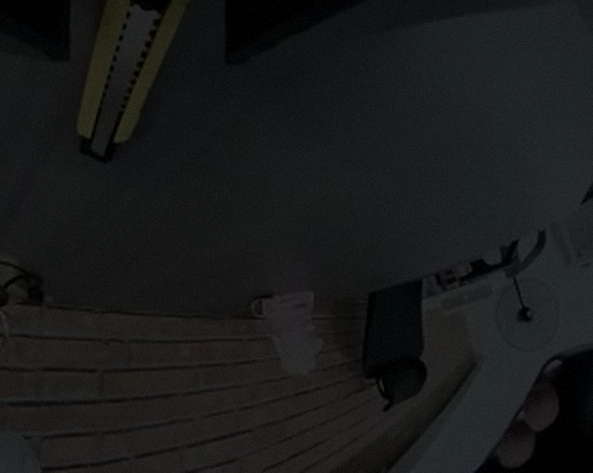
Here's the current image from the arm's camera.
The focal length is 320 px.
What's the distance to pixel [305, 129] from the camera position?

0.198 m

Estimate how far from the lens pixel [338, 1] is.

0.063 m

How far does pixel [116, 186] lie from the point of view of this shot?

0.194 m

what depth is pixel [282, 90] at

0.163 m

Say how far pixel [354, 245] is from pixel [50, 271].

0.396 m

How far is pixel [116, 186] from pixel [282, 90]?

0.126 m

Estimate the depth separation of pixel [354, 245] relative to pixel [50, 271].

0.146 m

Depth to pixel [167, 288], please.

0.475 m

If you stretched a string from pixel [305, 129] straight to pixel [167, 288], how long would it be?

0.373 m

